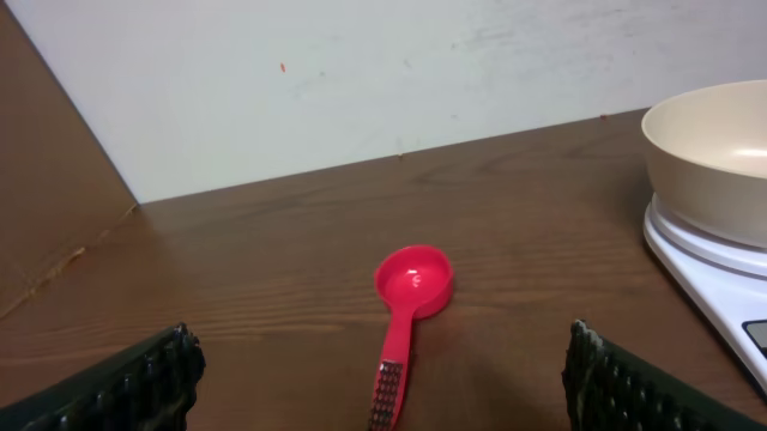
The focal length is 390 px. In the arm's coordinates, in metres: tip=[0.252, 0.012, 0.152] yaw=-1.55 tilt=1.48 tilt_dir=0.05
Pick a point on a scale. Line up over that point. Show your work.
Scale: at (717, 267)
Where the gripper would land: below the picture
Offset right in the picture: about 0.196 m
Offset up in the picture: about 0.142 m
Picture right, in the arm's axes = (cos(yaw), sin(yaw)) = (cos(-1.55), sin(-1.55)) = (0.021, -1.000)
Picture up, in the arm's axes = (-sin(yaw), cos(yaw)) = (1.000, 0.021)
Move = offset right * picture right + offset up * picture up = 0.196 * (0.021, -1.000) + 0.142 * (1.000, 0.021) = (0.146, -0.193) m
Goal = tip + move = (0.252, 0.012) + (0.146, -0.193) = (0.398, -0.181) m
Distance to move = sqrt(0.146^2 + (-0.193)^2) = 0.242 m
Lined up to begin with (within 0.02 m)? 0.242 >= 0.02, so no
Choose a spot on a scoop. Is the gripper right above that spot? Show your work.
Scoop: at (414, 274)
Where the gripper would land: below the picture
Offset right in the picture: about -0.012 m
Offset up in the picture: about 0.204 m
Picture right, in the arm's axes = (cos(yaw), sin(yaw)) = (cos(-1.55), sin(-1.55)) = (0.021, -1.000)
Picture up, in the arm's axes = (-sin(yaw), cos(yaw)) = (1.000, 0.021)
Move = offset right * picture right + offset up * picture up = -0.012 * (0.021, -1.000) + 0.204 * (1.000, 0.021) = (0.204, 0.016) m
Goal = tip + move = (0.252, 0.012) + (0.204, 0.016) = (0.456, 0.028) m
Distance to move = sqrt(0.204^2 + 0.016^2) = 0.205 m
Lined up (within 0.02 m)? 0.205 >= 0.02, so no
